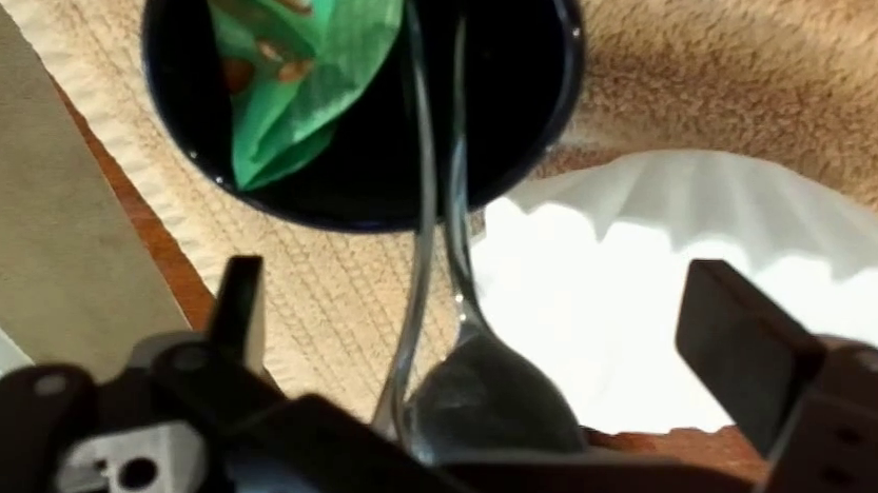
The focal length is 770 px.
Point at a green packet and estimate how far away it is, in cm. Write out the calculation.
Location: (319, 20)
Edges: (218, 52), (401, 24)
Apparent size = √((401 − 218)² + (52 − 24)²) = 185 px
Real size ≈ 3.9 cm
Depth = focal length × real size ÷ apparent size = 770 × 3.9 ÷ 185 = 16.2 cm
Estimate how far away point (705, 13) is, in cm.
22.8
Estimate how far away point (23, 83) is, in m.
1.274
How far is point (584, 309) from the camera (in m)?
0.232
